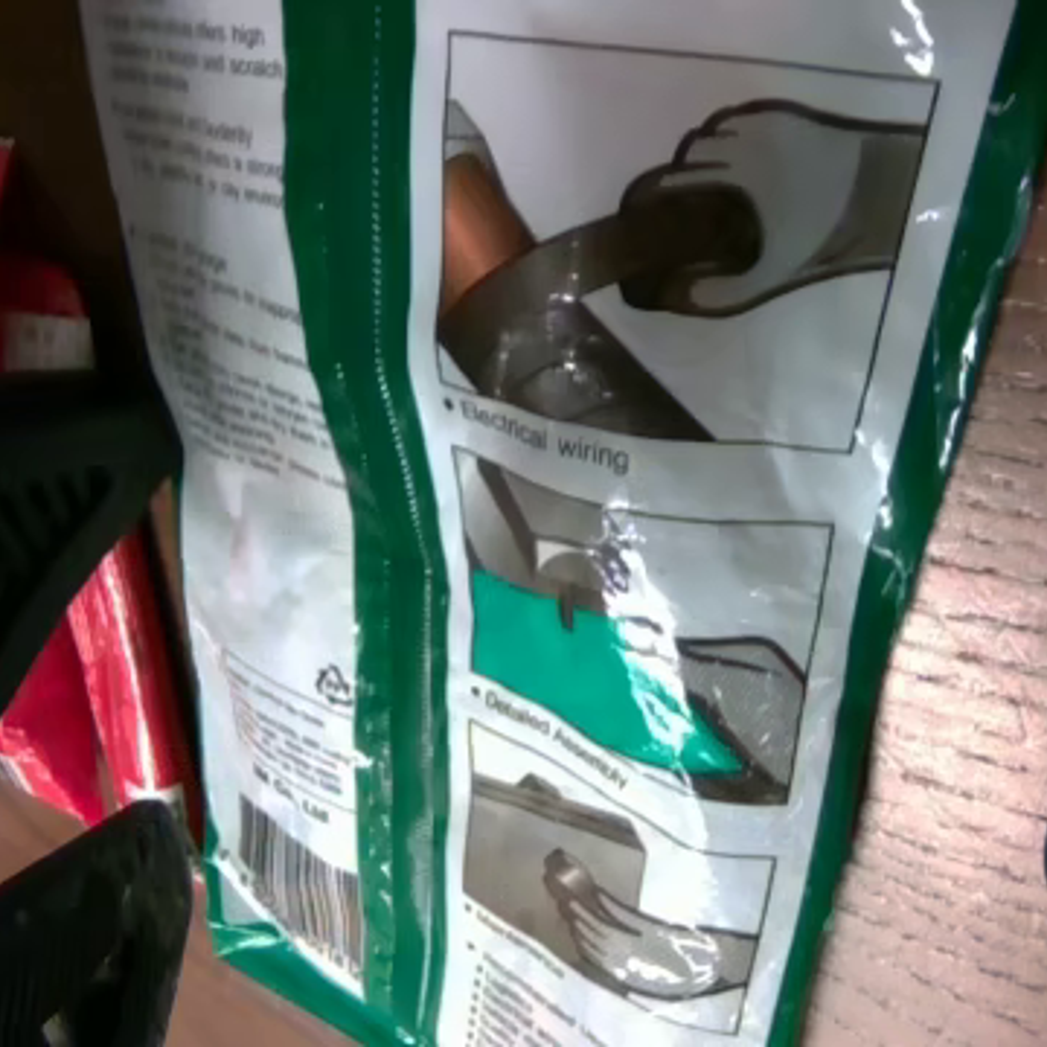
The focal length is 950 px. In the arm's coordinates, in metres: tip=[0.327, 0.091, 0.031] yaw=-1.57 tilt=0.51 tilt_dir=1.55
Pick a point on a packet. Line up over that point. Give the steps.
Packet: at (565, 379)
Where the gripper would land: (738, 675)
Gap right in the picture ~ -0.025 m
Gap up in the picture ~ 0.038 m
Picture right, in the arm's axes = (cos(yaw), sin(yaw)) = (cos(-1.57), sin(-1.57)) = (0.001, -1.000)
Picture up, in the arm's axes = (-sin(yaw), cos(yaw)) = (1.000, 0.001)
Move = gap right * picture right + gap up * picture up = -0.025 * (0.001, -1.000) + 0.038 * (1.000, 0.001) = (0.038, 0.025) m
Target = tip + move = (0.327, 0.091) + (0.038, 0.025) = (0.365, 0.116) m
Length of the move = sqrt(0.038**2 + 0.025**2) = 0.045 m
Already lined up (within 0.02 m)? 0.045 >= 0.02, so no
